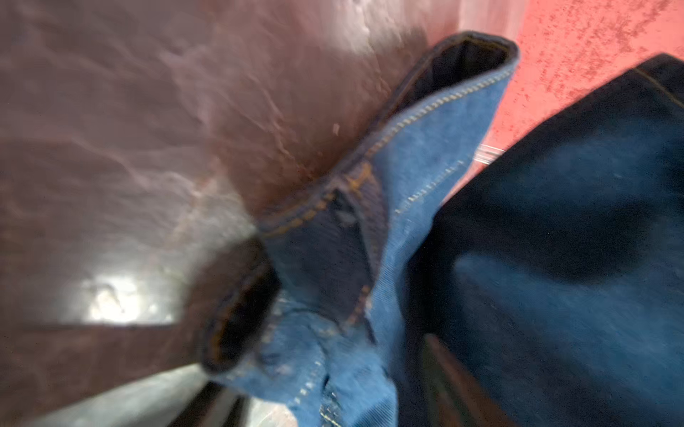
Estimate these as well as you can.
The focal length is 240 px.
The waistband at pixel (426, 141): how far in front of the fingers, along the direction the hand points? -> Still 1.3 inches.
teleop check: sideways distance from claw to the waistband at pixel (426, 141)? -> I'd say 1.4 inches to the right.
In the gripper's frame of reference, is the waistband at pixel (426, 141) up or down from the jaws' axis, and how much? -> Jog 2.7 inches up.
